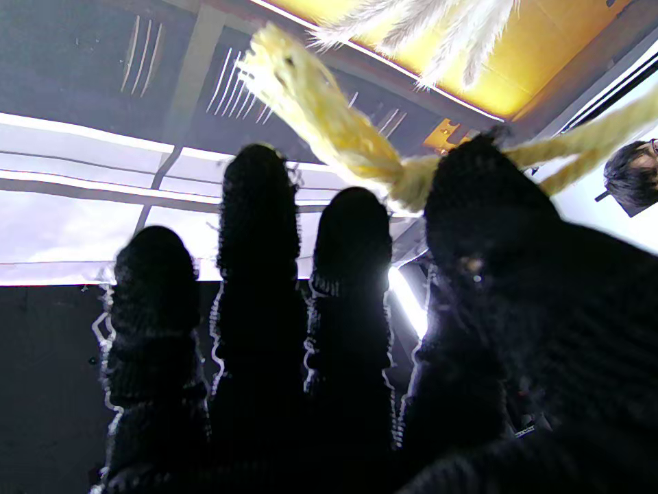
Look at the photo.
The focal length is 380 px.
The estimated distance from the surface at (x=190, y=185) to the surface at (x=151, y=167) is 0.070 metres.
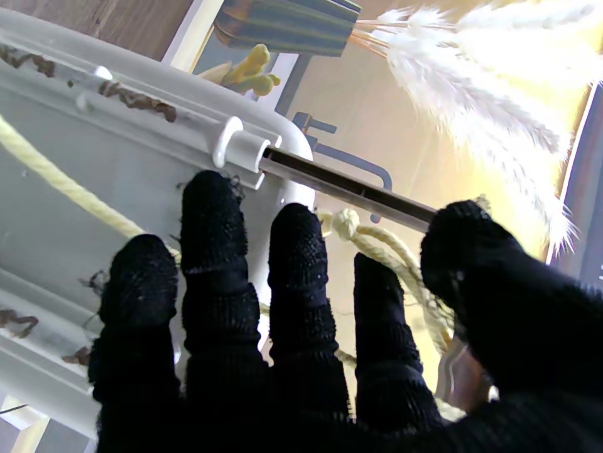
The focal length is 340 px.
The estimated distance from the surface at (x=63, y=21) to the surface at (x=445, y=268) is 0.395 metres.
